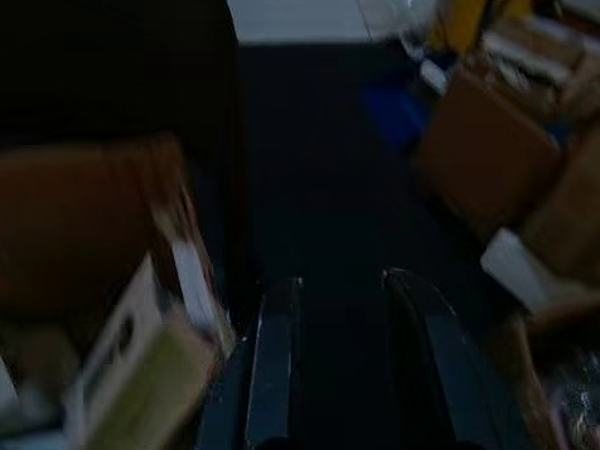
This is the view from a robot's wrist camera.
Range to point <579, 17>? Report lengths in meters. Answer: Around 0.851 meters.
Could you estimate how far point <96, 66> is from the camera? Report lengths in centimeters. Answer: Maybe 31.6 centimeters.
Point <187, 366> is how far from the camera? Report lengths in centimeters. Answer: Looks like 24.7 centimeters.
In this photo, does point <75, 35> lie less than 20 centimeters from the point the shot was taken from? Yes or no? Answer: No.
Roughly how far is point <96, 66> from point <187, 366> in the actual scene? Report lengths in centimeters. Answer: 19.4 centimeters or so.
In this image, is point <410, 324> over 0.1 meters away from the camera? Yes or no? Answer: No.
